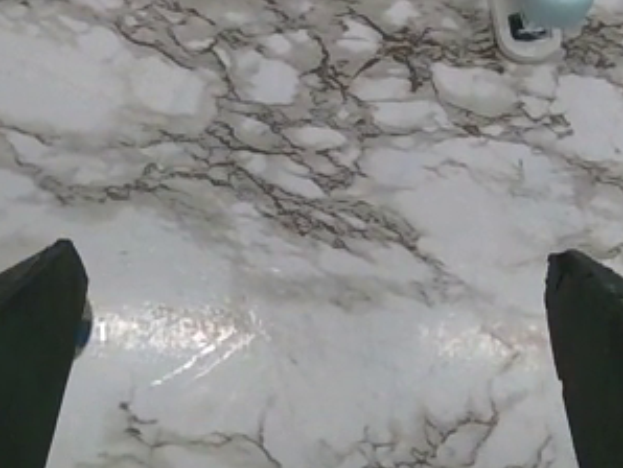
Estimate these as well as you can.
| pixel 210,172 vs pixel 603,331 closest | pixel 603,331 |
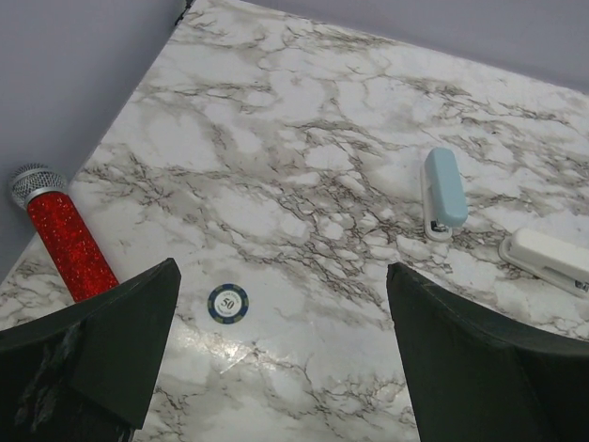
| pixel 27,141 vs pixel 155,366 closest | pixel 155,366 |
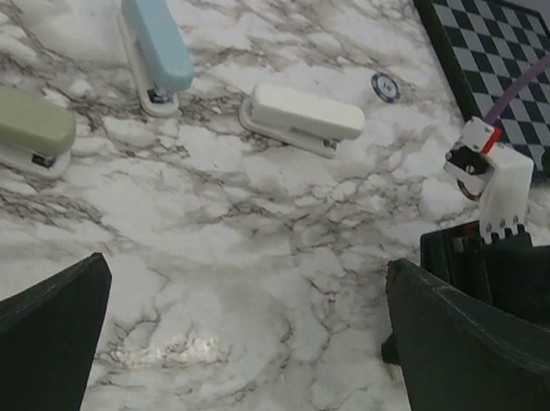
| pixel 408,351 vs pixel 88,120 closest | pixel 408,351 |
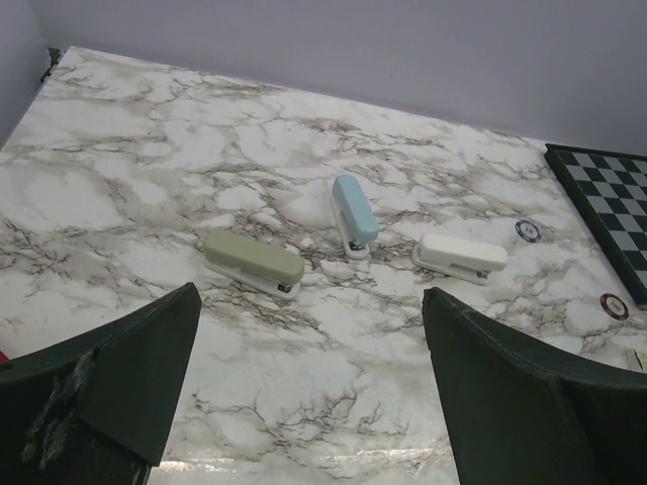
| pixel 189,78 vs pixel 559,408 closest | pixel 559,408 |
